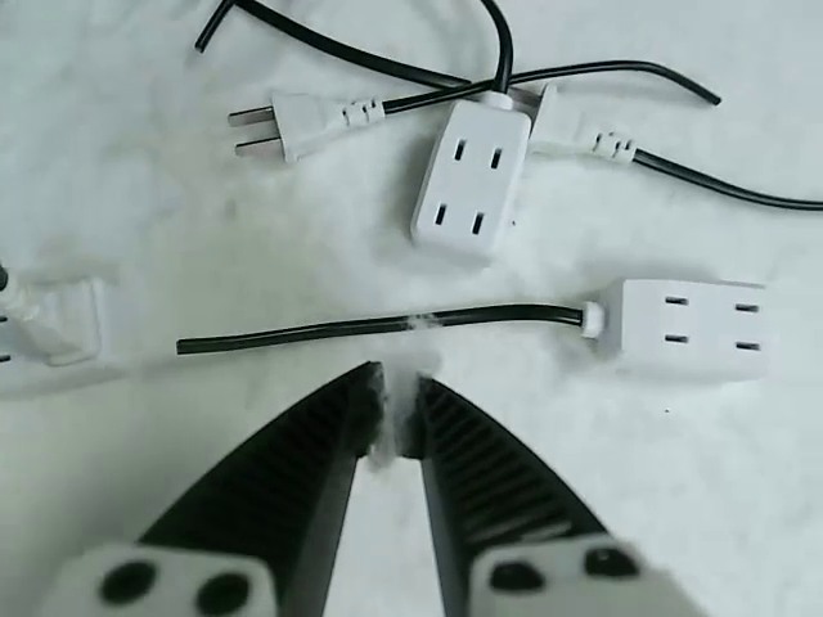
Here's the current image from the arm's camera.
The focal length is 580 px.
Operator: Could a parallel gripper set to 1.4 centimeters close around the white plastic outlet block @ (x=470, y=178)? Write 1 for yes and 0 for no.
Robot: 0
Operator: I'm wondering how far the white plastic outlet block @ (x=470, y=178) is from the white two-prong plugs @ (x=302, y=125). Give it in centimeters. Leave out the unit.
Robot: 6.3
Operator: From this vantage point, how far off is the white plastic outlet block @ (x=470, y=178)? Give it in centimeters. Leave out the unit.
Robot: 18.2
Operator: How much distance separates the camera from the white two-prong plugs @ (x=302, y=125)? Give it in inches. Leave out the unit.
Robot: 7.9
